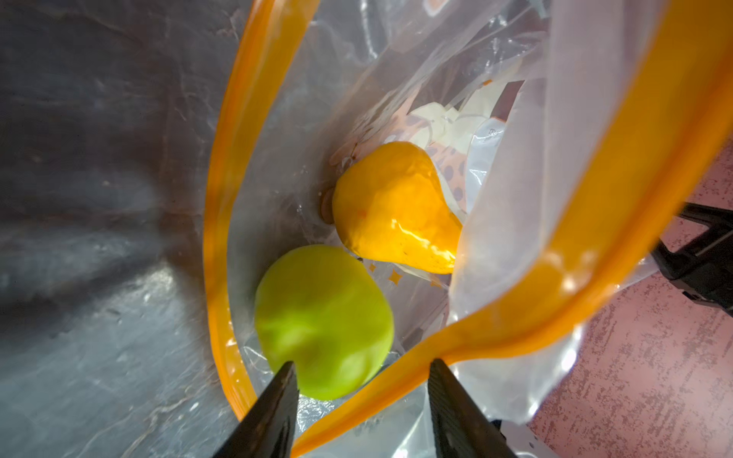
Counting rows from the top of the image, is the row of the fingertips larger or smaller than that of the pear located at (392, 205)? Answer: larger
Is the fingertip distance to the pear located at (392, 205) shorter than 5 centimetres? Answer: no
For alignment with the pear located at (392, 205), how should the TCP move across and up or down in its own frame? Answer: 0.6 inches to the right and 1.3 inches up
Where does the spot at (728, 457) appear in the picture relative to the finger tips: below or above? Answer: below
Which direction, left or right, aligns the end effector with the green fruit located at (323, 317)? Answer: left
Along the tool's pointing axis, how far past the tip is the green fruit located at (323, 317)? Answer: about 1.1 inches
